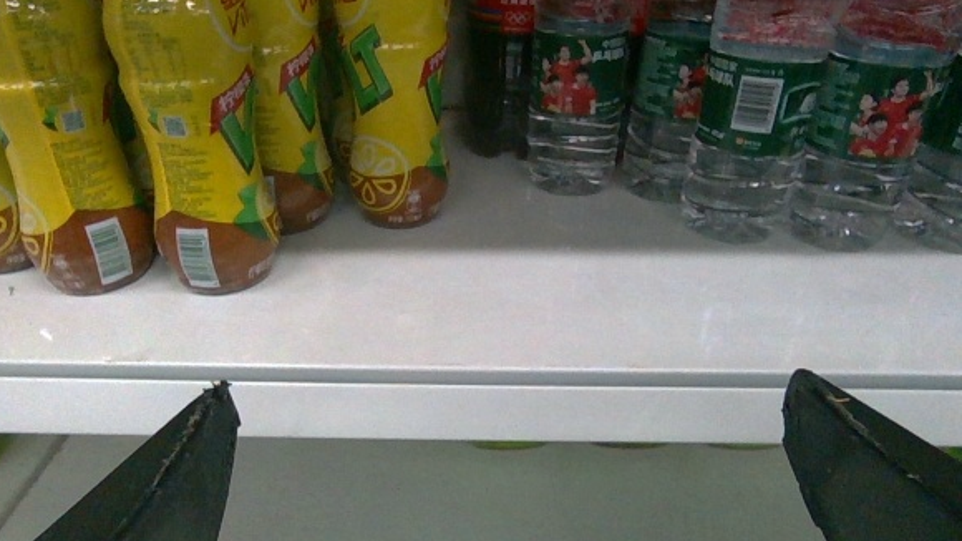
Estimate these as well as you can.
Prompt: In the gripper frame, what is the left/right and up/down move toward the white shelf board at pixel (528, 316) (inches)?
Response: 1.5 inches right, 5.4 inches down

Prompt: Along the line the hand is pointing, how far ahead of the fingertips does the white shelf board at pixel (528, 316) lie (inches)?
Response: 8.7 inches

